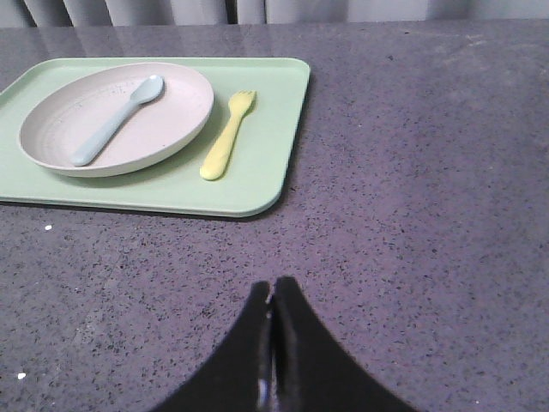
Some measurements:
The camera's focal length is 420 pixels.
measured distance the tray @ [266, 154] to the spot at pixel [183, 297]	6.5 inches
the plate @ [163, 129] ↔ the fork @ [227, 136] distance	2.9 inches
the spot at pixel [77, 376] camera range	10.4 inches
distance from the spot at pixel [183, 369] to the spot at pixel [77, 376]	2.6 inches
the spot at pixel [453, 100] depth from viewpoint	17.5 inches
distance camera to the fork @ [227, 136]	16.8 inches
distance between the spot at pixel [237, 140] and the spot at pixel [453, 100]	9.0 inches
